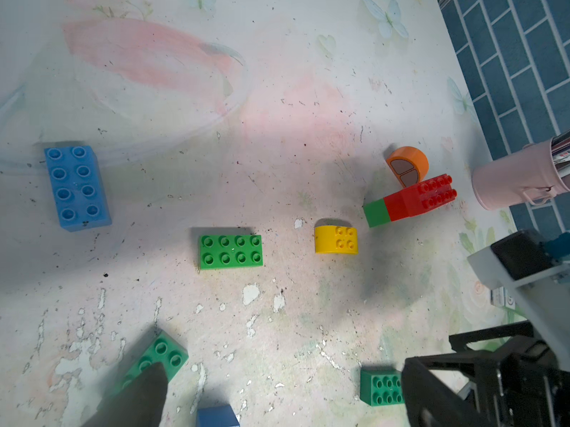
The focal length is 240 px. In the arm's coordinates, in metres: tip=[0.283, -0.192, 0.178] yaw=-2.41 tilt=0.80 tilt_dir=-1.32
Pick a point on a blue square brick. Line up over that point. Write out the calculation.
Blue square brick: at (71, 162)
Where the gripper would land: (212, 318)
Gap right in the image: about -0.124 m
Gap up in the image: about 0.125 m
Image right, in the arm's axes = (cos(yaw), sin(yaw)) = (cos(-2.41), sin(-2.41)) = (-0.744, -0.668)
Image up, in the arm's axes = (-sin(yaw), cos(yaw)) = (0.668, -0.744)
Move = gap right * image right + gap up * image up = -0.124 * (-0.744, -0.668) + 0.125 * (0.668, -0.744) = (0.176, -0.010) m
New position = tip + move = (0.283, -0.192) + (0.176, -0.010) = (0.459, -0.202) m
Length of the move = sqrt(0.176^2 + (-0.010)^2) = 0.176 m
Lined up to begin with (within 0.02 m)? 0.176 >= 0.02, so no
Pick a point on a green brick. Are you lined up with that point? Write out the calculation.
Green brick: at (223, 251)
Where the gripper would land: (212, 318)
Gap right in the image: about 0.005 m
Gap up in the image: about 0.060 m
Image right, in the arm's axes = (cos(yaw), sin(yaw)) = (cos(-2.41), sin(-2.41)) = (-0.744, -0.668)
Image up, in the arm's axes = (-sin(yaw), cos(yaw)) = (0.668, -0.744)
Move = gap right * image right + gap up * image up = 0.005 * (-0.744, -0.668) + 0.060 * (0.668, -0.744) = (0.036, -0.048) m
New position = tip + move = (0.283, -0.192) + (0.036, -0.048) = (0.319, -0.240) m
Length of the move = sqrt(0.036^2 + (-0.048)^2) = 0.060 m
Lined up (within 0.02 m)? 0.060 >= 0.02, so no
